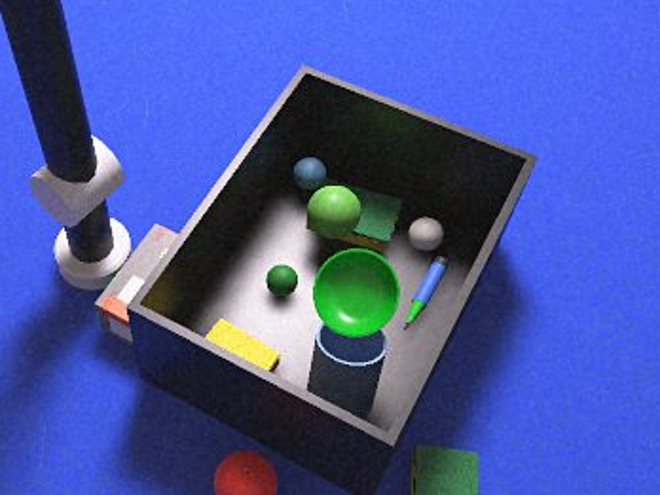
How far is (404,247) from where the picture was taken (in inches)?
46.62

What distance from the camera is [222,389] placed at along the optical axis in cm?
95.1

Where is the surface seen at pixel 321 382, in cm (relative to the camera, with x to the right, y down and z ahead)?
(-1.1, 14.7, 98.4)

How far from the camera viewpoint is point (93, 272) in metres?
1.081

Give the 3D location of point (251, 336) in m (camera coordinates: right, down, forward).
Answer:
(-0.095, 0.106, 1.063)

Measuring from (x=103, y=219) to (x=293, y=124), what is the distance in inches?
11.03

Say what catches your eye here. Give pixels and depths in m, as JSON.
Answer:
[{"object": "ball", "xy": [425, 234], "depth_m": 1.151}, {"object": "bowl", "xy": [355, 293], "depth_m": 1.009}, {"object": "mug", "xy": [348, 378], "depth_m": 0.964}]

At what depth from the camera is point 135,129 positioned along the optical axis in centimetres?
125.9

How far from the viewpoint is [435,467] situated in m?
0.998

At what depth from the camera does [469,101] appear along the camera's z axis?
1.340m

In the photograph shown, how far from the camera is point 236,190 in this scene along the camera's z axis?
105.4 cm

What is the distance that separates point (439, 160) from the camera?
3.704ft
